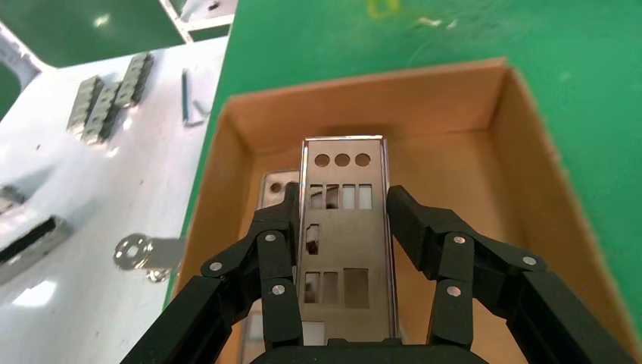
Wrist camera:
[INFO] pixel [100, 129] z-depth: 47cm
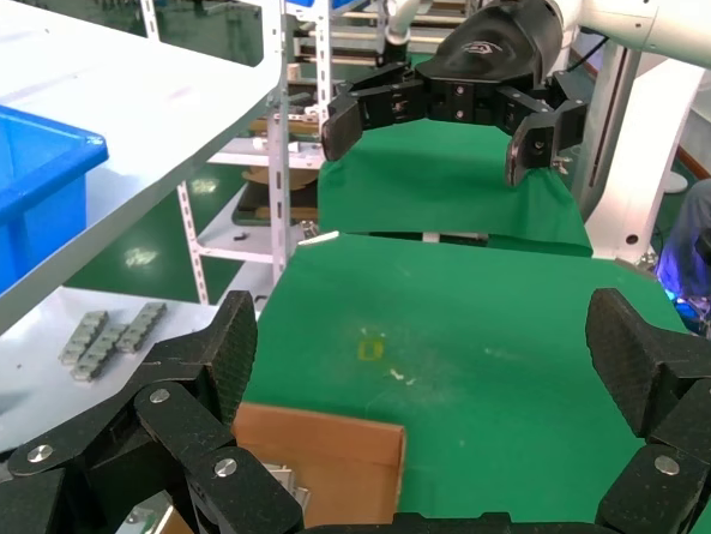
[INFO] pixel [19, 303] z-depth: 31cm
